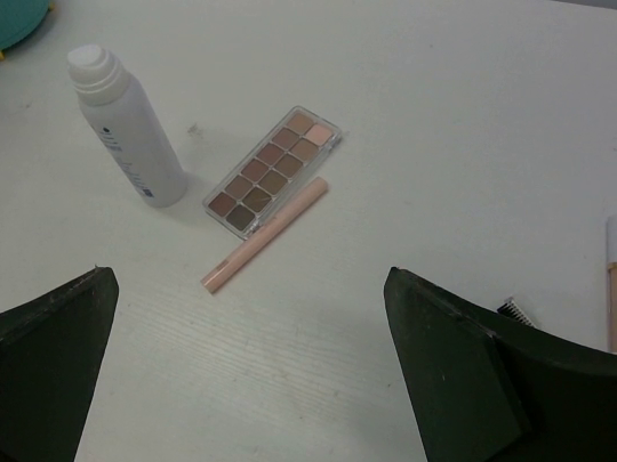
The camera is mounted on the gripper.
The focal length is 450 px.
After mirroring the image horizontally, which of the two has the larger x coordinate, the white bottle located at column 123, row 127 or the pinkish-brown palette?
Answer:
the white bottle
Nudge the pinkish-brown palette a little leftward in the picture: are the white bottle located at column 123, row 127 and the pinkish-brown palette then closer together or further apart?
Answer:
closer together
